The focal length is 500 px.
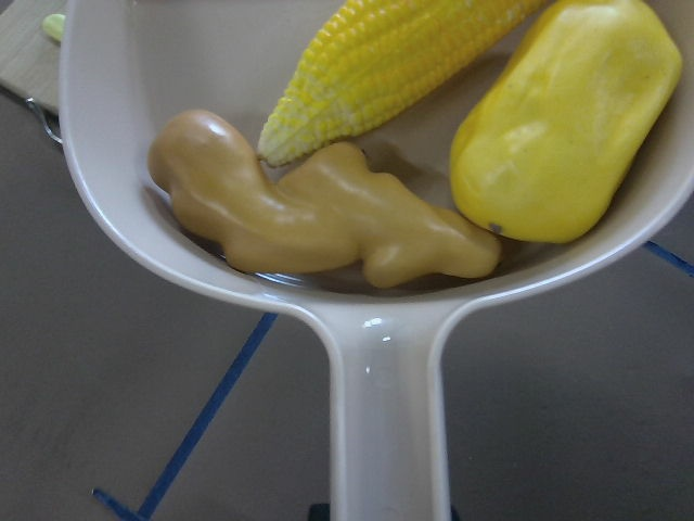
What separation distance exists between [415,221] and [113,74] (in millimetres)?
126

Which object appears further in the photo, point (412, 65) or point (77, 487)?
point (77, 487)

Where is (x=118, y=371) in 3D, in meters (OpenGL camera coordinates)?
(-0.170, -0.081, -0.375)

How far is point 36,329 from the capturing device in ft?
1.232

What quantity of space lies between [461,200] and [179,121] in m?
0.097

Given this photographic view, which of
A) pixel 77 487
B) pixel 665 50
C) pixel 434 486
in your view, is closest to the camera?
pixel 434 486

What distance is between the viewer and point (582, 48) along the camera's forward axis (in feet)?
0.502

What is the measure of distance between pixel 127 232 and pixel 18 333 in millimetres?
295

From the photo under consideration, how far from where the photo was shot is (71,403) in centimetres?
36.7

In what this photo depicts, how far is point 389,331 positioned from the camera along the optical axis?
128 mm

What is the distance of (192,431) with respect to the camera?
14.62 inches

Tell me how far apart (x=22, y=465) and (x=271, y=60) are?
334mm

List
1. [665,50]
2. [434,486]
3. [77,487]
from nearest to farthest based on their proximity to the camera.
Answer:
1. [434,486]
2. [665,50]
3. [77,487]

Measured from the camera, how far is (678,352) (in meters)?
0.426

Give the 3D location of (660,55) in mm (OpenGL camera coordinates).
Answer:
(96, 64, -154)

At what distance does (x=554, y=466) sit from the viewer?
1.292ft

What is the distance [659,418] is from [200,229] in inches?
16.29

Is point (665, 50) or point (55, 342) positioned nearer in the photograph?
point (665, 50)

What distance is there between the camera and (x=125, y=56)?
0.639 feet

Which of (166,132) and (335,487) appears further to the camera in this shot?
(166,132)

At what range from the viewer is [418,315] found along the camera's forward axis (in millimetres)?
131

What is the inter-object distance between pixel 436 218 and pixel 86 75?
13.1cm

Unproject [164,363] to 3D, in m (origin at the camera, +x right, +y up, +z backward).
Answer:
(-0.138, -0.075, -0.380)
